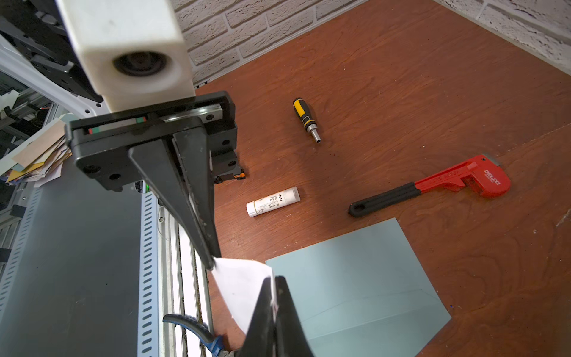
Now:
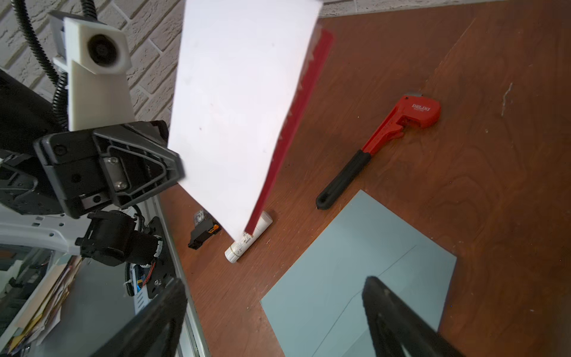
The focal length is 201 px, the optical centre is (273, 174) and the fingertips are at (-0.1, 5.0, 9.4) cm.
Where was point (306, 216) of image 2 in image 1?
[333, 212]
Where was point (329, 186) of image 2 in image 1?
[368, 200]
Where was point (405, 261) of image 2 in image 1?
[405, 296]
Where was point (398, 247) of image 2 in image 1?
[404, 283]
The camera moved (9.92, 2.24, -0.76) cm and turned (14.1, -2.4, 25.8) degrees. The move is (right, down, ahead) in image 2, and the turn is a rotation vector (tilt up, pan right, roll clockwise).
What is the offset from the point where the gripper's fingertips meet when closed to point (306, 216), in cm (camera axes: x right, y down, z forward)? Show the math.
Same point in image 1: (333, 212)
Lens distortion: small
Corrected for the turn = (333, 212) rotated by (-14.1, 2.4, -25.8) degrees = (369, 231)
Shift in x = 369 - 306 = 63 px
Pixels from centre = 369 - 273 = 96 px
Depth = (focal length · move right - pixels from centre · move ahead) / shift = (201 · 9.92 - 96 · (-0.76)) / 63 = (1993.92 - (-72.96)) / 63 = 2066.88 / 63 = 32.8 cm
Right of the camera ≈ 5.3 cm
Down from the camera ≈ 6.5 cm
Offset = (right, down, depth) - fingertips = (5.3, 6.5, 32.8) - (-0.1, 5.0, 9.4) = (5.4, 1.5, 23.4) cm
Between the fingers? no
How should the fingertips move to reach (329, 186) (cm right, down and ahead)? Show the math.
Same point in image 1: (368, 200)
Lens distortion: small
Corrected for the turn = (368, 200) rotated by (-14.1, 2.4, -25.8) degrees = (395, 202)
Shift in x = 395 - 329 = 66 px
Pixels from centre = 395 - 273 = 122 px
Depth = (focal length · move right - pixels from centre · move ahead) / shift = (201 · 9.92 - 122 · (-0.76)) / 66 = (1993.92 - (-92.72)) / 66 = 2086.64 / 66 = 31.6 cm
Right of the camera = (x - centre x) · depth / focal length = (329 - 273) · 31.6 / 201 = 8.8 cm
Down from the camera = (y - centre y) · depth / focal length = (186 - 174) · 31.6 / 201 = 1.9 cm
Offset = (right, down, depth) - fingertips = (8.8, 1.9, 31.6) - (-0.1, 5.0, 9.4) = (8.9, -3.1, 22.2) cm
Between the fingers? no
